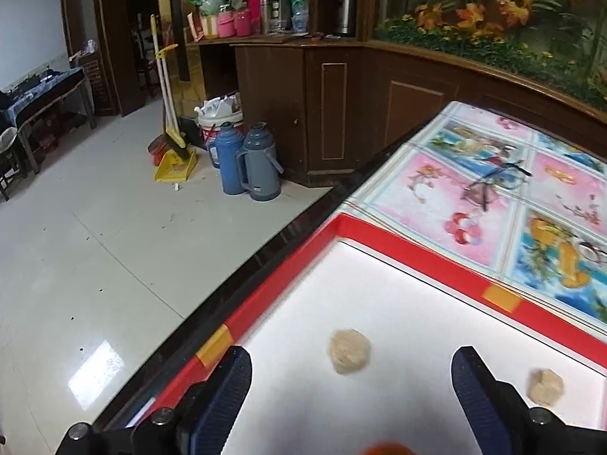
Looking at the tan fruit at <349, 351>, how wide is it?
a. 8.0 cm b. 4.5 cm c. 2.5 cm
c.
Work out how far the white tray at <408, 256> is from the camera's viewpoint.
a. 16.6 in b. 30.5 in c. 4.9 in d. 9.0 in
d.
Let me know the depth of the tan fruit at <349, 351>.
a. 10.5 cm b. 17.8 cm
b.
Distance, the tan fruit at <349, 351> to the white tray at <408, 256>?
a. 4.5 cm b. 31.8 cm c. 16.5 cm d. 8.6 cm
d.
